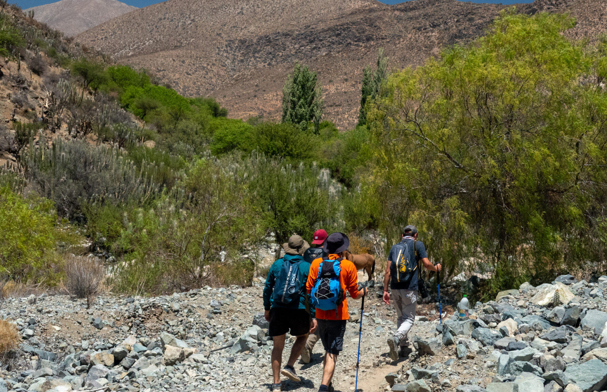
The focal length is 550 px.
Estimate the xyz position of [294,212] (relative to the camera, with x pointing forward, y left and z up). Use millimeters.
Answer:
(18091, 285, -539)

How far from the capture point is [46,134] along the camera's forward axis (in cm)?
2599

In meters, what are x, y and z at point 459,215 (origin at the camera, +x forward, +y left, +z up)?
(11.71, -3.37, -0.41)

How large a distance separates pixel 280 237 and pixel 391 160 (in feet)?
20.5

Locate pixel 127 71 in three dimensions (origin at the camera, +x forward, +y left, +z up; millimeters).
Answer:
(43492, 13865, 9831)

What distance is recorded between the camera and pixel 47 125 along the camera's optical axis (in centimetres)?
2669

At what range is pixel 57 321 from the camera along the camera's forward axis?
8.51m

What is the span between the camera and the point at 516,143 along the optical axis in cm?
1134

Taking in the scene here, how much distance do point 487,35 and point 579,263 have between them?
5.77m

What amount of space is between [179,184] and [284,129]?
13.3 metres

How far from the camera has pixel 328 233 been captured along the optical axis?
17.7m

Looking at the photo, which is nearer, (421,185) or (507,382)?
(507,382)

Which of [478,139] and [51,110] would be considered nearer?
[478,139]

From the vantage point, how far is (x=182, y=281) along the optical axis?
12461mm

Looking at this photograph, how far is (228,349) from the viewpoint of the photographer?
8624 mm

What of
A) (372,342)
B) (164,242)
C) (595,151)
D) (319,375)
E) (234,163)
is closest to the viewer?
(319,375)

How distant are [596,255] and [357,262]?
5.35 meters

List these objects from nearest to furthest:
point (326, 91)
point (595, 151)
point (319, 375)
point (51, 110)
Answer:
point (319, 375) < point (595, 151) < point (51, 110) < point (326, 91)

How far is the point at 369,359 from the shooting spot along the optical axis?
8098 mm

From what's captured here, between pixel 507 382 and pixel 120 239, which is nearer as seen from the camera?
pixel 507 382

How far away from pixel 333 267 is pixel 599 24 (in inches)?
2677

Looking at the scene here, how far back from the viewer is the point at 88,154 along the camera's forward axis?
67.9ft

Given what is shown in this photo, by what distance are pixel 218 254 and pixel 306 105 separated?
28.9m
